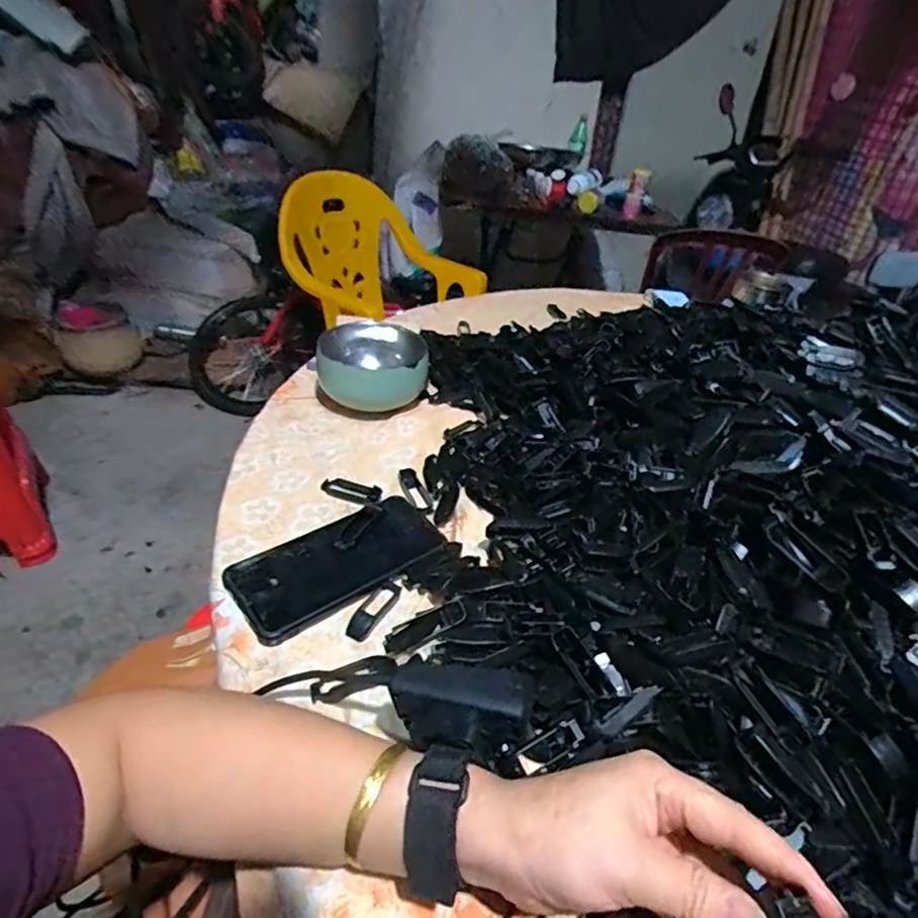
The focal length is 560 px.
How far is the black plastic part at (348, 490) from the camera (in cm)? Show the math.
Edge pixels: (320, 485), (382, 498)
Actual span parallel to the image plane ~ 5.7 cm
Span in the image = sqrt((382 - 320)**2 + (498 - 485)**2) = 63 px
Distance = focal length * actual span / span in the image = 560 * 5.7 / 63 = 50.7 cm
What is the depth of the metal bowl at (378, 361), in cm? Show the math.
Edge pixels: (315, 366), (429, 366)
Actual span parallel to the image plane ~ 13.0 cm
Span in the image = 429 - 315 = 114 px
Distance = focal length * actual span / span in the image = 560 * 13.0 / 114 = 63.9 cm
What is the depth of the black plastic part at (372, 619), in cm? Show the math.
Edge pixels: (396, 583), (349, 638)
Actual span parallel to the image plane ~ 5.3 cm
Span in the image = sqrt((396 - 349)**2 + (638 - 583)**2) = 72 px
Distance = focal length * actual span / span in the image = 560 * 5.3 / 72 = 41.2 cm
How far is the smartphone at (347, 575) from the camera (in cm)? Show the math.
Edge pixels: (242, 613), (422, 512)
Actual span parallel to the image plane ~ 16.3 cm
Span in the image = sqrt((422 - 242)**2 + (613 - 512)**2) = 206 px
Distance = focal length * actual span / span in the image = 560 * 16.3 / 206 = 44.3 cm
